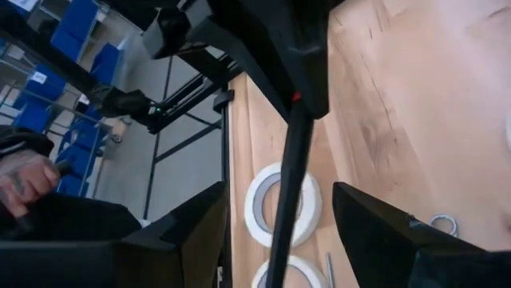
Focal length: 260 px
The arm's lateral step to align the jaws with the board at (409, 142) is one hundred fifty-five millimetres right.
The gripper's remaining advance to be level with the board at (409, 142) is one hundred sixty-seven millimetres.
